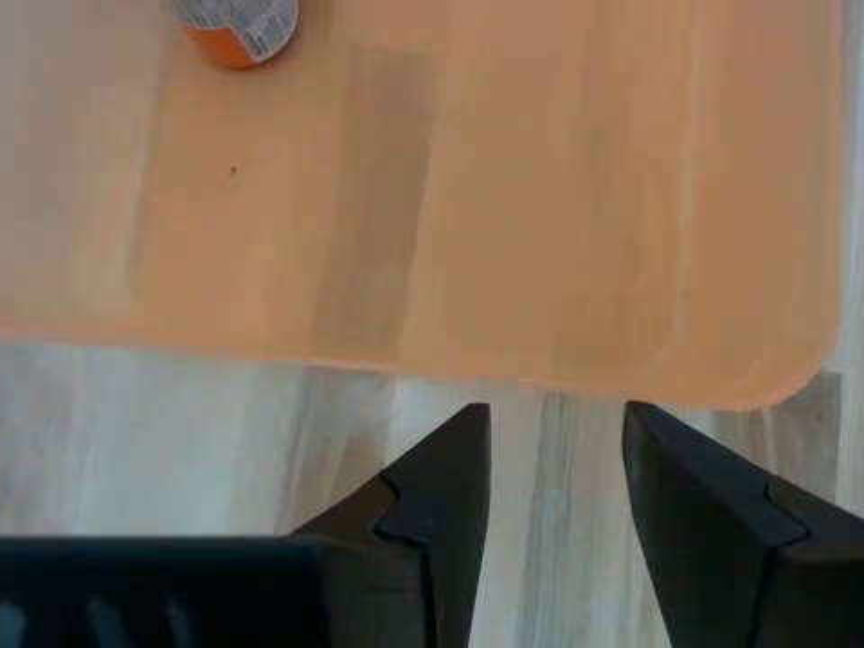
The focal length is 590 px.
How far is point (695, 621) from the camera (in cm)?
7.5
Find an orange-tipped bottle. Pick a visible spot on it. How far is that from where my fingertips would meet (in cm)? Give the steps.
Where the fingertips would meet: at (562, 431), depth ≈ 11.0 cm
Orange-tipped bottle: at (242, 29), depth ≈ 16.2 cm
Ahead = object depth - fingertip depth = 16.2 - 11.0 = 5.2 cm
Right of the fingertips ≈ -8.4 cm
Down from the fingertips ≈ -10.3 cm
Straight-line distance = sqrt(ahead^2 + right^2 + down^2) = sqrt(5.2^2 + (-8.4)^2 + (-10.3)^2) = 14.3 cm
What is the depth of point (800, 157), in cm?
18.0
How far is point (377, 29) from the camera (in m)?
0.182
